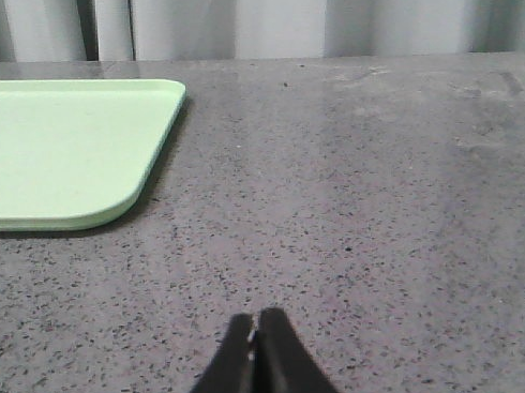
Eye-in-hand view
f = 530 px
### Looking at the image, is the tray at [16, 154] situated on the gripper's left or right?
left

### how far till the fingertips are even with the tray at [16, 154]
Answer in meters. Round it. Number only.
0.27

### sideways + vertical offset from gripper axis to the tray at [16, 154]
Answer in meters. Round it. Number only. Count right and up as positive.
(-0.18, -0.03)

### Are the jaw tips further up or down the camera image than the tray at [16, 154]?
down

